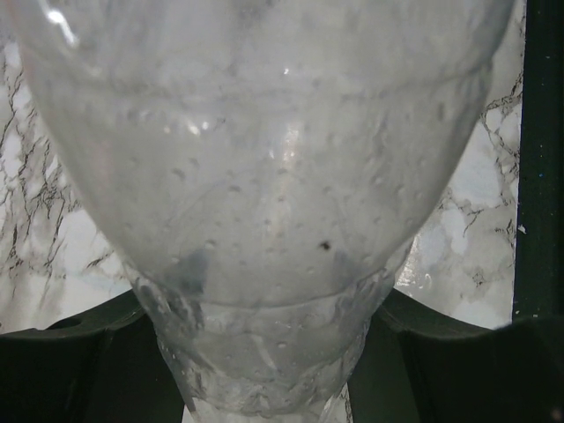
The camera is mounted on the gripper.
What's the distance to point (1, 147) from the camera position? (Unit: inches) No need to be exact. 9
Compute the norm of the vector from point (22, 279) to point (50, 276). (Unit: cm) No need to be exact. 2
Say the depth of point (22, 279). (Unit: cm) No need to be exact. 21
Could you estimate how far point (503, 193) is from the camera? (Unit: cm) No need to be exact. 21
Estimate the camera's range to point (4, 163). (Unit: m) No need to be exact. 0.23
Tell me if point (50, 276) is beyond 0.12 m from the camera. yes
